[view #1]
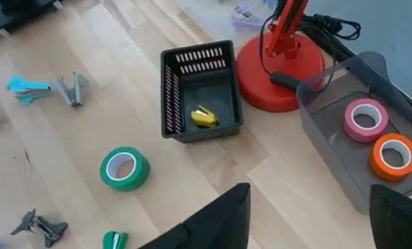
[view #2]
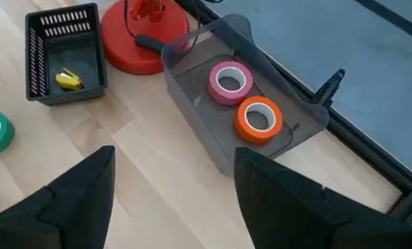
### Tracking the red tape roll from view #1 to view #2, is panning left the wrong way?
no

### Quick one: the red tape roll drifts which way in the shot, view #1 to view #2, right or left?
left

